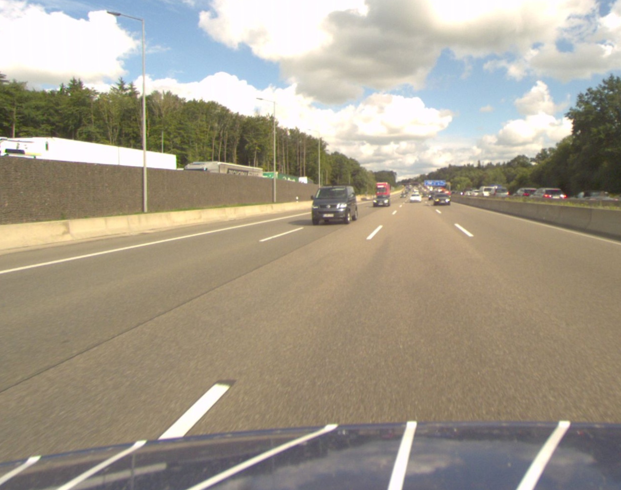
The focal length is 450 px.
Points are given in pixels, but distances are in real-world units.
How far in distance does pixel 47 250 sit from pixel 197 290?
10.5 metres

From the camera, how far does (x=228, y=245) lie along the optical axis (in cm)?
1656

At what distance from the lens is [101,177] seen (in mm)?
26854

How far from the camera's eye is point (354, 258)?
38.1 feet

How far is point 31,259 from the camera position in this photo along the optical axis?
15.5 metres

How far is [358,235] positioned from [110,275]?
897 cm

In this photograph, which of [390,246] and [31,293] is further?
[390,246]

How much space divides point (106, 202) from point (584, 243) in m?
24.3

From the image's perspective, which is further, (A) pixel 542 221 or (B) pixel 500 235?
(A) pixel 542 221

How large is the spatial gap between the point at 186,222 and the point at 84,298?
18605 millimetres

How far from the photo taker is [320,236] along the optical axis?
18065mm

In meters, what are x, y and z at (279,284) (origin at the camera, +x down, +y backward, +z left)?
(0.70, -8.91, 0.45)

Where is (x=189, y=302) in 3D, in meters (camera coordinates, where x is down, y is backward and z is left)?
(0.88, -7.97, 1.78)

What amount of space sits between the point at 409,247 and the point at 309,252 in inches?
114

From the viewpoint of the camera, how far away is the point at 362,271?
31.2ft

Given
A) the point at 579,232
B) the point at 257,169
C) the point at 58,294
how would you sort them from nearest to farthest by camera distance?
the point at 58,294 → the point at 579,232 → the point at 257,169

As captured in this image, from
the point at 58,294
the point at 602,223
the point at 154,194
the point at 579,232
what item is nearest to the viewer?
the point at 58,294

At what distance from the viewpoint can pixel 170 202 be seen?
110 ft

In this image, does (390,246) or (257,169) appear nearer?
(390,246)

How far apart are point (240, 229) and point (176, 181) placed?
12.2 metres

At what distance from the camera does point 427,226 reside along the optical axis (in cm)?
2013

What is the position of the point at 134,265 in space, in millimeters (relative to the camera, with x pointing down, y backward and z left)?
(431, -12890, 4197)

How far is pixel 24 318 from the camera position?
309 inches
